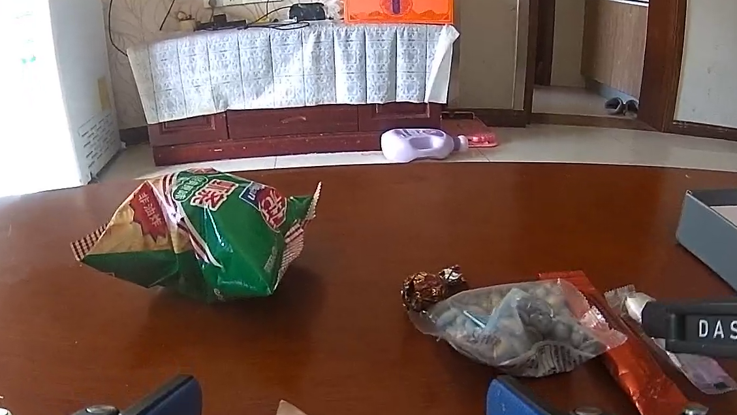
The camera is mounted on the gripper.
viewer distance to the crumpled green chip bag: 25.4 centimeters.
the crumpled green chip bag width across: 7.5 centimeters.
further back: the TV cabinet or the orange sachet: The TV cabinet.
